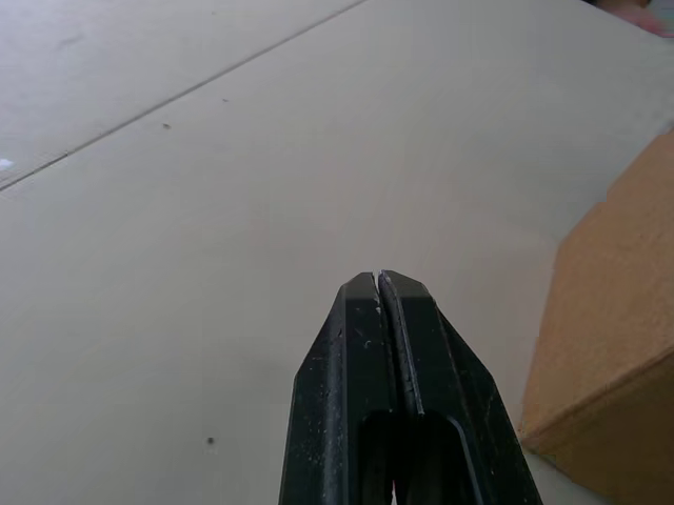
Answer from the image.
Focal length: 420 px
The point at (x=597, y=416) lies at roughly 9 cm from the camera.
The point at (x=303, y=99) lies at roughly 20 cm from the camera.
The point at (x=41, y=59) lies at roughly 18 cm from the camera.
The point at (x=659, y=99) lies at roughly 32 cm from the camera.
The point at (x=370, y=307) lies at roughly 7 cm from the camera.
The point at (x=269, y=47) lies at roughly 23 cm from the camera.
